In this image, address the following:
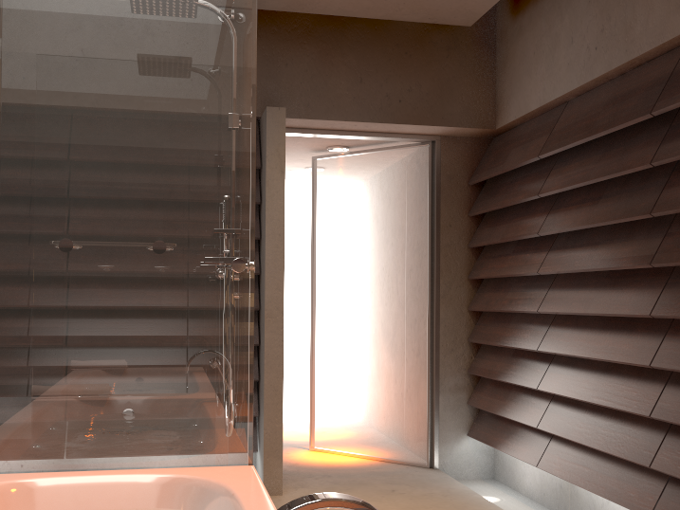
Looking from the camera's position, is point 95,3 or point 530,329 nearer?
point 95,3

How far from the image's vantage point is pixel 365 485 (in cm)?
451

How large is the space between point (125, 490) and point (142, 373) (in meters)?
0.34

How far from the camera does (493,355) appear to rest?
15.7 feet

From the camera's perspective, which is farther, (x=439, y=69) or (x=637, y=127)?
(x=439, y=69)

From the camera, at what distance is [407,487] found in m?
4.47

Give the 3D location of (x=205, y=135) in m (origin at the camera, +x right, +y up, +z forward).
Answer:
(-0.41, 0.36, 2.58)

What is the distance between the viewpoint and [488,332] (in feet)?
15.7

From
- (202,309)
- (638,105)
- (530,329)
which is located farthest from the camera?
(530,329)

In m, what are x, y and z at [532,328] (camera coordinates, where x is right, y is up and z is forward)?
(0.98, -0.38, 4.27)

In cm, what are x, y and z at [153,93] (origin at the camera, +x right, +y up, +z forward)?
(-56, 48, 255)

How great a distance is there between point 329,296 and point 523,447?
5.80 feet

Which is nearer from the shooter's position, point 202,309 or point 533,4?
point 202,309

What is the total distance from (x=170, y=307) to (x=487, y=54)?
3.03 meters

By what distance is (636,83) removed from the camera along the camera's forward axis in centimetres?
347

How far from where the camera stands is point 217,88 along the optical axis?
2.59 meters

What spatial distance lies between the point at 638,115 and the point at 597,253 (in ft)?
2.10

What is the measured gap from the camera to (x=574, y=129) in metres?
3.86

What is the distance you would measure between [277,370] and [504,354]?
50.9 inches

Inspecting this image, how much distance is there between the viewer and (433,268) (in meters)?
5.06

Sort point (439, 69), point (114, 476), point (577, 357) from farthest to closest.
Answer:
point (439, 69) > point (577, 357) > point (114, 476)

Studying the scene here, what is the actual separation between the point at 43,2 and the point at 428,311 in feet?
10.2

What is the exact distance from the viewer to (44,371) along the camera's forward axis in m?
2.45
